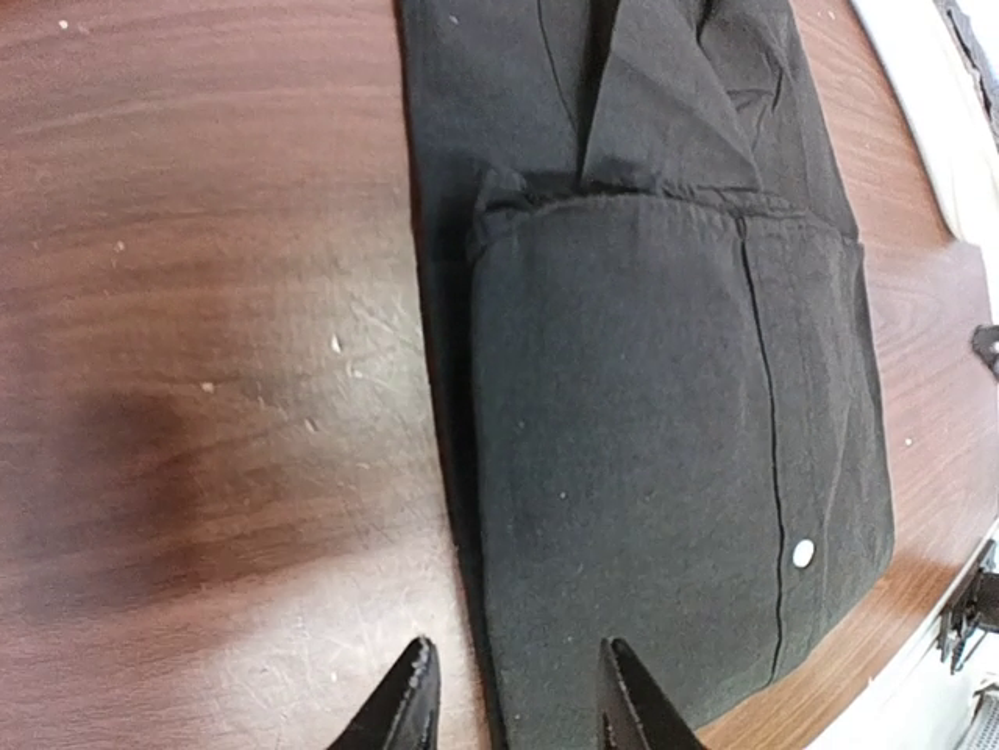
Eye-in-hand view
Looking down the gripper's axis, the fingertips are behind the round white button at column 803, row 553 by 8.6 centimetres.
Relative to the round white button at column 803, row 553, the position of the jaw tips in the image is lower.
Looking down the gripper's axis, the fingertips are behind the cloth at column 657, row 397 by 8.5 centimetres.
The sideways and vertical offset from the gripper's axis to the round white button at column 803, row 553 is 12.2 centimetres right and 5.6 centimetres down.
